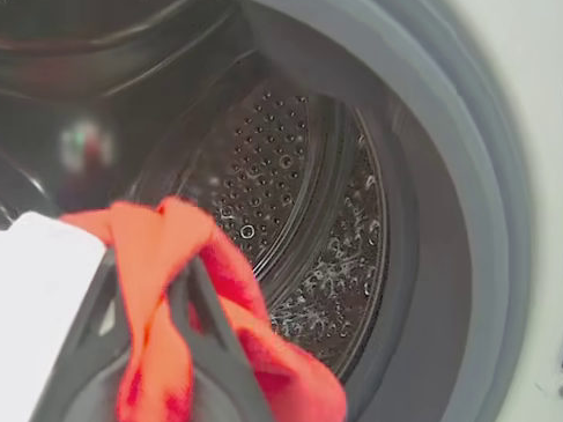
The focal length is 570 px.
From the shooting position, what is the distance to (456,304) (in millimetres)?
213

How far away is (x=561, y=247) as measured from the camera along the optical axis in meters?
0.217

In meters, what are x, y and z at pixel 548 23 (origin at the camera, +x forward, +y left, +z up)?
(0.178, -0.076, 0.055)

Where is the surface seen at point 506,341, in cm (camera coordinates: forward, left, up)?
(22.3, -7.7, -4.6)

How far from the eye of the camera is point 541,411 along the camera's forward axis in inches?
9.67

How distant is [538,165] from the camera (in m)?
0.200

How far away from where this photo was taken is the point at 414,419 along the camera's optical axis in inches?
9.25

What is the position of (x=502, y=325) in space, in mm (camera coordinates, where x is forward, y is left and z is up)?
(216, -74, -39)

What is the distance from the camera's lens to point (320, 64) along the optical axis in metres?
0.181

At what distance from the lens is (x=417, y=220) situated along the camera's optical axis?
0.697 feet

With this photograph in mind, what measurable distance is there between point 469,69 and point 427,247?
66mm

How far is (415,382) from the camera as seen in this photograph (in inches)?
9.24

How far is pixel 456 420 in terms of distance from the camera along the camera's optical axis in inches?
8.99
